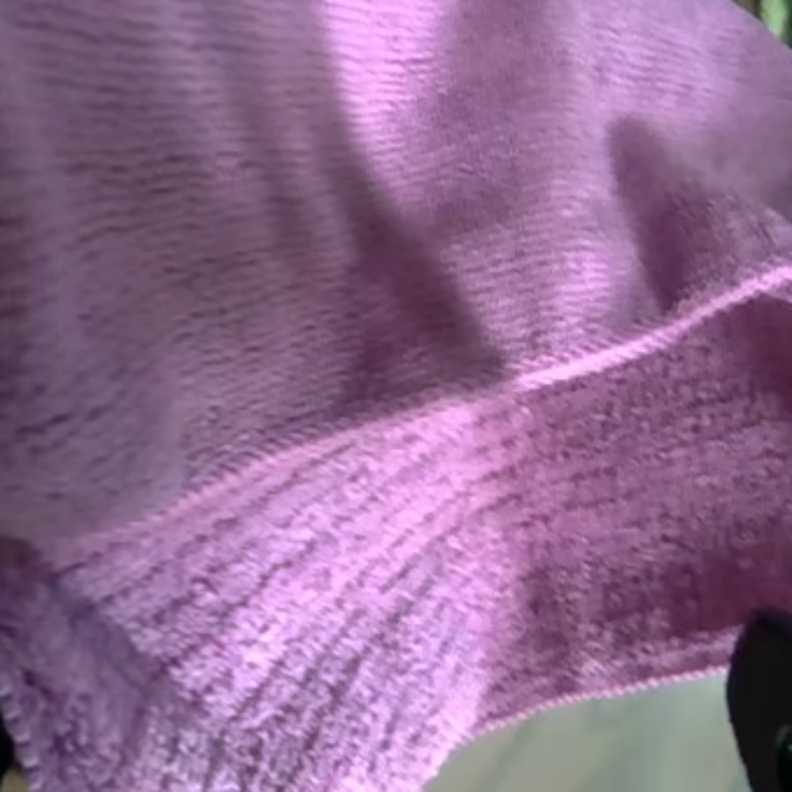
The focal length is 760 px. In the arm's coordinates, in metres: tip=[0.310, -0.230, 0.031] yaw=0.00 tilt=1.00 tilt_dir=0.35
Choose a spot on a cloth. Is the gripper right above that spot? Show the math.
Cloth: at (196, 387)
Where the gripper would land: (199, 583)
Offset right in the picture ≈ 0.001 m
Offset up in the picture ≈ 0.029 m
Picture right, in the arm's axes = (cos(yaw), sin(yaw)) = (cos(0.00), sin(0.00)) = (1.000, 0.000)
Picture up, in the arm's axes = (-sin(yaw), cos(yaw)) = (0.000, 1.000)
Move = offset right * picture right + offset up * picture up = 0.001 * (1.000, 0.000) + 0.029 * (0.000, 1.000) = (0.001, 0.029) m
New position = tip + move = (0.310, -0.230) + (0.001, 0.029) = (0.311, -0.201) m
Distance to move = sqrt(0.001^2 + 0.029^2) = 0.029 m
Lined up (within 0.02 m)? 0.029 >= 0.02, so no
